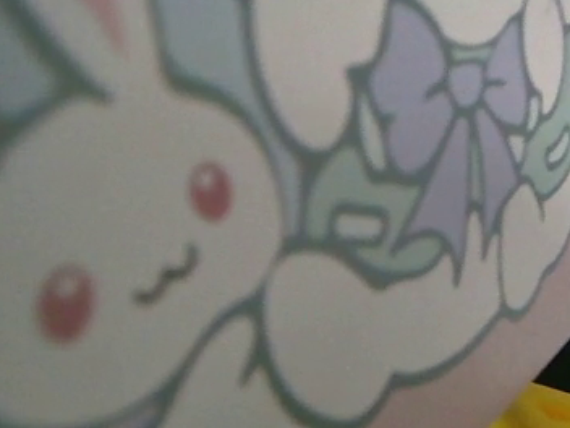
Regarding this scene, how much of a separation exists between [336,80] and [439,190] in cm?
1.8

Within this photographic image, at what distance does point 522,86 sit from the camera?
0.216ft

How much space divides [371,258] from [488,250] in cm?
1.8

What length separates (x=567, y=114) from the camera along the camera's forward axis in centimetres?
7.3

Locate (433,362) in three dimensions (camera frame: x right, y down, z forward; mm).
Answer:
(16, 16, 67)

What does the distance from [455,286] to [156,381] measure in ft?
0.113

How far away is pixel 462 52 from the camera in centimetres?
5.9

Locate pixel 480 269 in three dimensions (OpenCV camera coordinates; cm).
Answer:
(2.1, 0.6, 6.9)

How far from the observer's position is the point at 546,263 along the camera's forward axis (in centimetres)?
7.8

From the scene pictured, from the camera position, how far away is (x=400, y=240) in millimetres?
61

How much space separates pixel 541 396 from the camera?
0.081 meters

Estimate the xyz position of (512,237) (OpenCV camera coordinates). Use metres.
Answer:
(0.026, 0.003, 0.072)

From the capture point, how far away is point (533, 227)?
0.243 feet

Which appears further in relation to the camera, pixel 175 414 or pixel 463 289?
pixel 463 289

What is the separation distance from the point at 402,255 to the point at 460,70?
0.019m

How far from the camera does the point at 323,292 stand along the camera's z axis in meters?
0.056

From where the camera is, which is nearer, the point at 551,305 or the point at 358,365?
the point at 358,365

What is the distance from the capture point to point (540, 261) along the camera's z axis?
77 mm

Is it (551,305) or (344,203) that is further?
(551,305)
